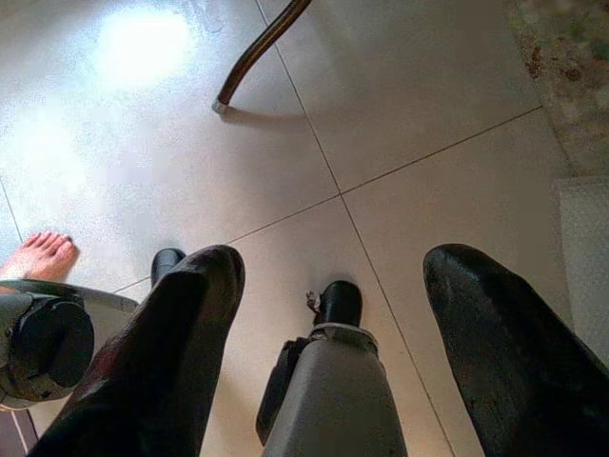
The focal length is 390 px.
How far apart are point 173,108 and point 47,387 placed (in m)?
0.497

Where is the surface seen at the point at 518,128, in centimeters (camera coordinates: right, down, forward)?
(33.9, -15.6, 60.3)

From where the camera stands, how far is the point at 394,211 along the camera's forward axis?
621mm

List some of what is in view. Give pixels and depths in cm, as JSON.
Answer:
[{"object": "tiled floor", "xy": [400, 124], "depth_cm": 61.9}]

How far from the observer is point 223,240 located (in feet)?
2.139

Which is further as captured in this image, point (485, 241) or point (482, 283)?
point (485, 241)

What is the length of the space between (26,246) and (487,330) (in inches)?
32.11

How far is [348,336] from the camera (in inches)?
12.52

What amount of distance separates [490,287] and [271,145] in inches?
23.36

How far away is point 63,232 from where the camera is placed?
2.272ft

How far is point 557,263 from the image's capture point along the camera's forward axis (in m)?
0.590

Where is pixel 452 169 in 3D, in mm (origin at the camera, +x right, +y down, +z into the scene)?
(238, -90, 611)

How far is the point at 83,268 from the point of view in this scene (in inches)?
26.96

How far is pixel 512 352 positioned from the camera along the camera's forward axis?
0.064 meters

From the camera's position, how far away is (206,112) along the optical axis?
25.69 inches

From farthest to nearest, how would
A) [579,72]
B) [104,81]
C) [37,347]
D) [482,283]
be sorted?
1. [104,81]
2. [579,72]
3. [37,347]
4. [482,283]

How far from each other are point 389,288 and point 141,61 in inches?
22.68
